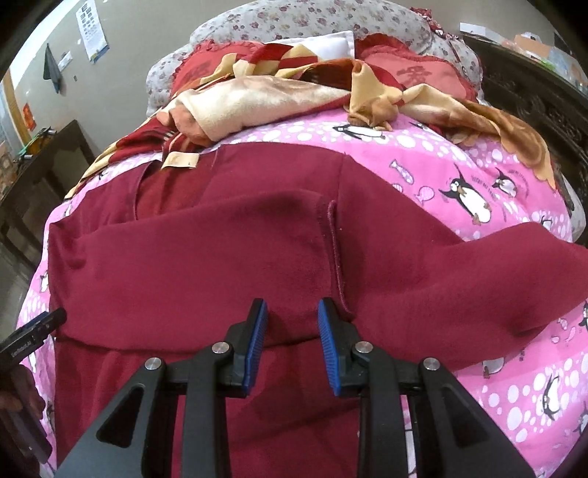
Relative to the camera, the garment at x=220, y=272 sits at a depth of 5.4 inches.
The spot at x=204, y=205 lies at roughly 6.0 inches from the camera.
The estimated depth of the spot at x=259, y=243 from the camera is 5.3 inches.
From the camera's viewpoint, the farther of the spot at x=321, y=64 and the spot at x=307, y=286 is the spot at x=321, y=64.
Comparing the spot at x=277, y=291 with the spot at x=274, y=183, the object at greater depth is the spot at x=274, y=183.
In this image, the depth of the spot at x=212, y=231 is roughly 5.7 inches.
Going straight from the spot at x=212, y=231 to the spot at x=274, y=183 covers 2.1 inches.
